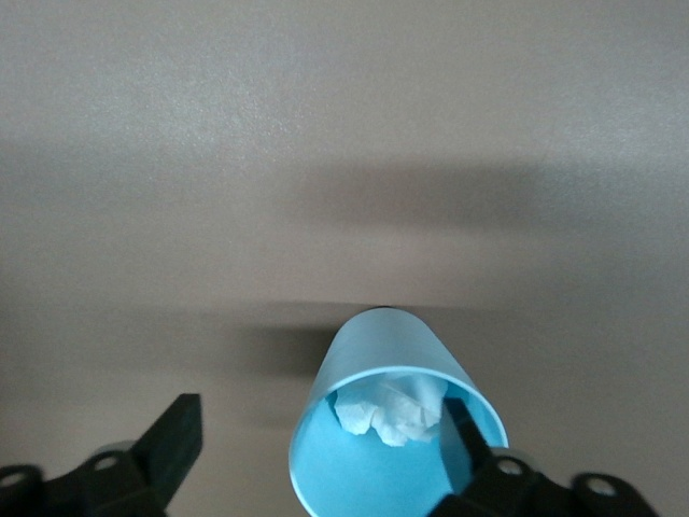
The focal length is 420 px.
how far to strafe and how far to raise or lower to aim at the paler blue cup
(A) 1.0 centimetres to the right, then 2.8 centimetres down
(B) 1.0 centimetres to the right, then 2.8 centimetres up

A

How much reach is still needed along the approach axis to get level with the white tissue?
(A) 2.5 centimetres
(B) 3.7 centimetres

A

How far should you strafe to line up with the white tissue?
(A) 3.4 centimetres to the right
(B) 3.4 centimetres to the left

A

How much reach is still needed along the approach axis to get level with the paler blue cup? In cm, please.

0.9 centimetres

